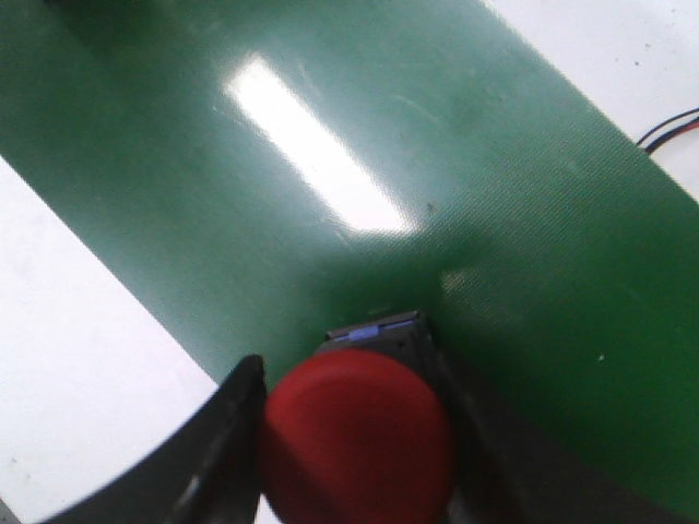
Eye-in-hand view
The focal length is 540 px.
1. Looking at this photo, what's the depth of pixel (162, 508)? [meters] Answer in JSON.
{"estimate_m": 0.064}
2. Is pixel (66, 20) nearer the camera than pixel (138, 406) is? Answer in JSON.
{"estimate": true}
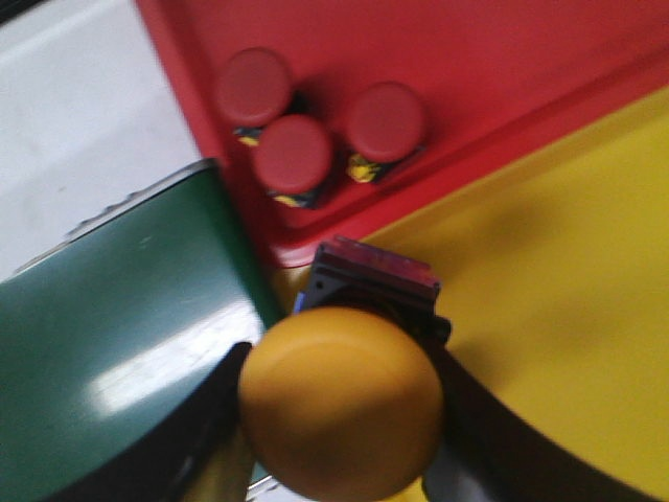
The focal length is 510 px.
3. Looking at this photo, what's the depth of pixel (224, 413)? [meters] Answer in JSON.
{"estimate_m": 0.084}
4. Is pixel (224, 87) nearer the camera than pixel (502, 316) is? Answer in JSON.
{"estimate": true}
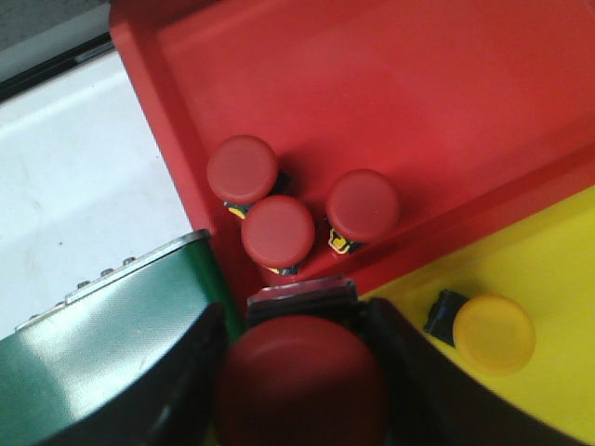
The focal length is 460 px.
5. Looking at this photo, what's the depth of pixel (99, 184)? [meters] Answer in JSON.
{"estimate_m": 0.331}
6. Is pixel (264, 217) nearer the camera than pixel (255, 393) is? Answer in JSON.
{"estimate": false}
